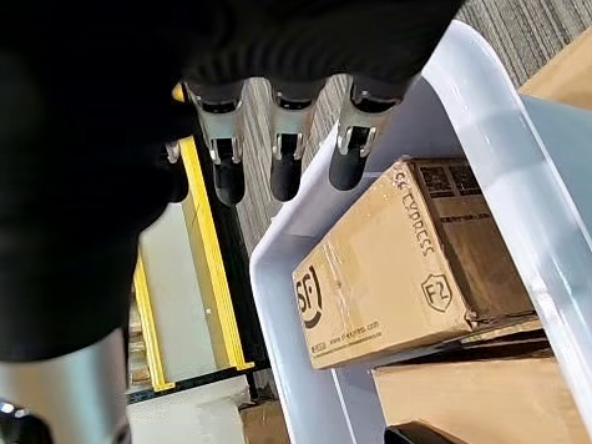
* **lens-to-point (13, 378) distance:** 57 mm.
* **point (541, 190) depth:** 167 mm.
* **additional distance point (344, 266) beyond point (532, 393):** 110 mm.
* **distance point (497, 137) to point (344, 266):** 205 mm.
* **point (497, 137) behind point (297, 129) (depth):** 27 mm.
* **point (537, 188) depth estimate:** 168 mm.
